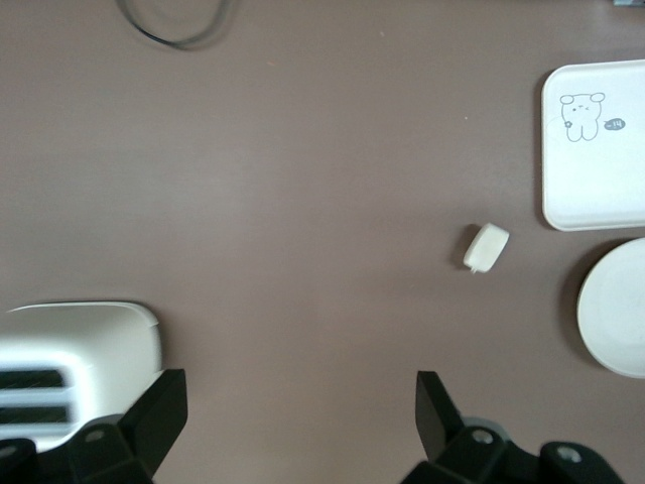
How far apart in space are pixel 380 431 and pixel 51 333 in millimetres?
459

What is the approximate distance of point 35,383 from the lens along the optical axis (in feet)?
1.432

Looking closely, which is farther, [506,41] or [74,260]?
[74,260]

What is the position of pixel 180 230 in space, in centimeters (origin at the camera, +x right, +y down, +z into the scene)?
(-20.6, -2.3, 55.5)

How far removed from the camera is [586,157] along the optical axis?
0.535m

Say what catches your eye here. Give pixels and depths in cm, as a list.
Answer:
- bun (487,247): 52.5 cm
- plate (617,323): 56.3 cm
- cream toaster (71,353): 41.2 cm

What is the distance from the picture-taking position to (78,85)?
0.533 meters

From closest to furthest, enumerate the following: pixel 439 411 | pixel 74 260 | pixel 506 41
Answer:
pixel 439 411, pixel 506 41, pixel 74 260

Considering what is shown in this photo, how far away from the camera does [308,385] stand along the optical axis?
0.581 metres

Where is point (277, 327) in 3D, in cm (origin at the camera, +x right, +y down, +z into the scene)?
(-7.0, 11.8, 57.1)

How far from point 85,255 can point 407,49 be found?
0.538 meters

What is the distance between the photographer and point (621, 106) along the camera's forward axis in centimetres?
52.7

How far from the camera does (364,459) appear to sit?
594 mm

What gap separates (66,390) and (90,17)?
1.568 feet

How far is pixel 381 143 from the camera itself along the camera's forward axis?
53.8 cm

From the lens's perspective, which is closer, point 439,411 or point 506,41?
point 439,411

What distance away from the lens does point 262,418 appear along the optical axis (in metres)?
0.588

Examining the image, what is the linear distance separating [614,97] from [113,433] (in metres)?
0.665
